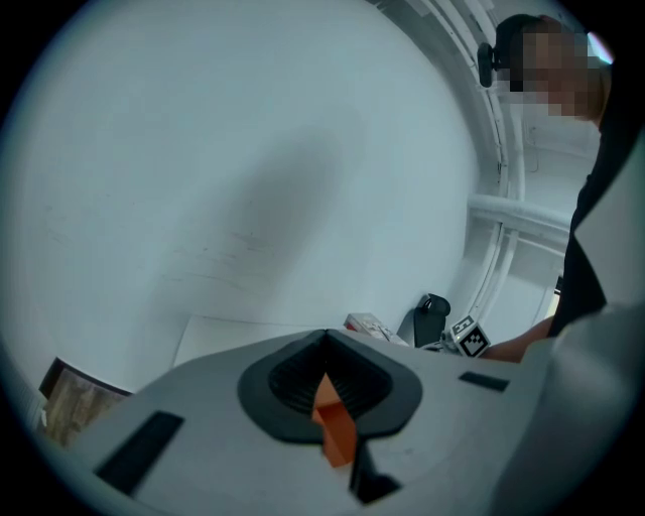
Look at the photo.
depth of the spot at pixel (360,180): 20.2 in
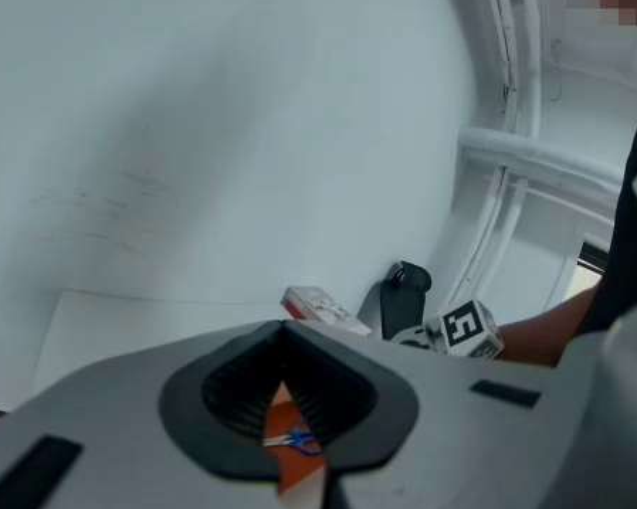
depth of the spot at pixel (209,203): 17.2 in
